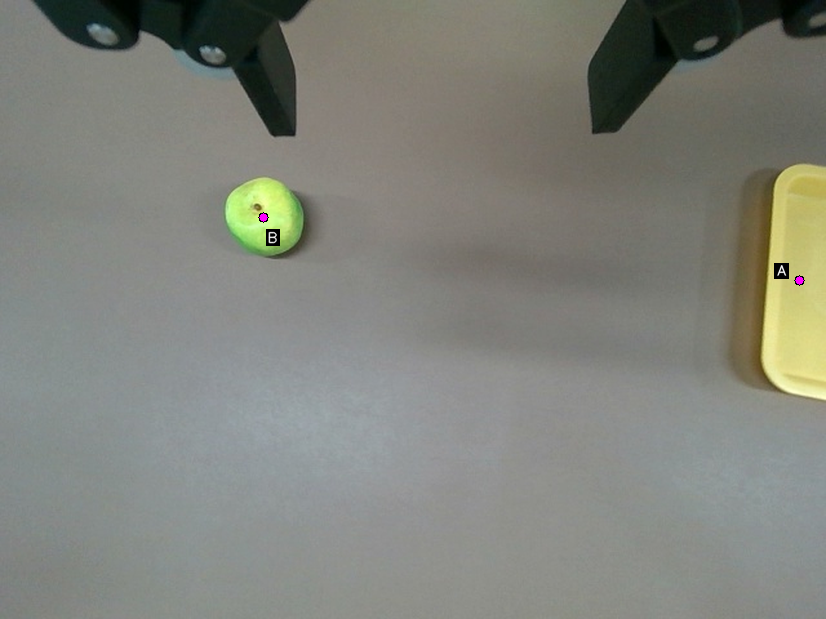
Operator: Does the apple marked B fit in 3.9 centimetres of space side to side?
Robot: nope
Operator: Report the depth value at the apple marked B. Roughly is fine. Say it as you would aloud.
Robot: fifty-one centimetres
